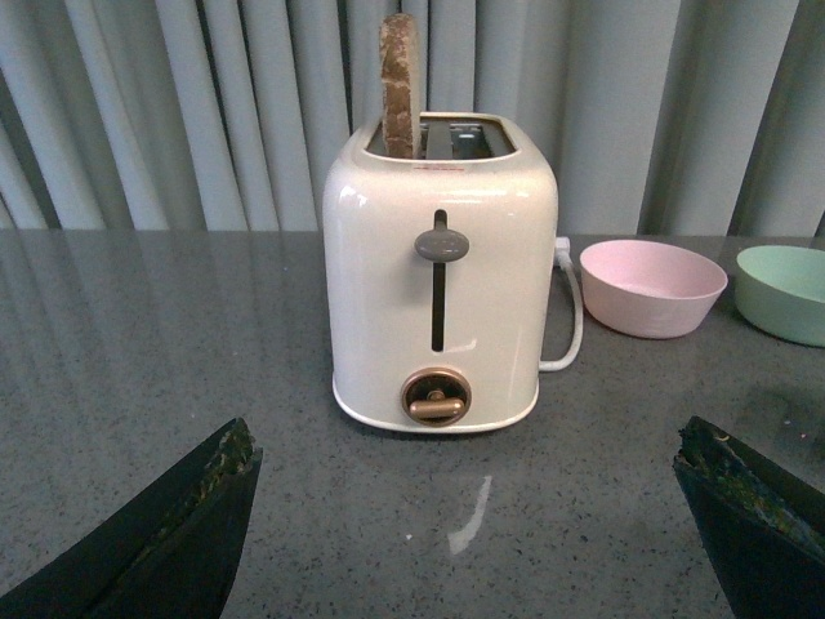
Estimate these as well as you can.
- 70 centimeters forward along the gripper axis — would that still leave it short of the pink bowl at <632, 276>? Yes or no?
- No
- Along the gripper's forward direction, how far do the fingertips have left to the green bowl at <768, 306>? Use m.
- Around 0.279 meters
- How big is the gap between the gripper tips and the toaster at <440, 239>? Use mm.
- Around 134 millimeters
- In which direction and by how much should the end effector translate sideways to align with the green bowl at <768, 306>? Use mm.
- 277 millimeters right
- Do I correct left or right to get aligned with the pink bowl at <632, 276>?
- Right
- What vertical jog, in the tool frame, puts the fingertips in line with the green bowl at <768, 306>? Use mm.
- 127 millimeters down
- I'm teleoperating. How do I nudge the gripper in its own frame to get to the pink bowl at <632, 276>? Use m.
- 0.201 meters right, 0.141 meters down, 0.363 meters forward
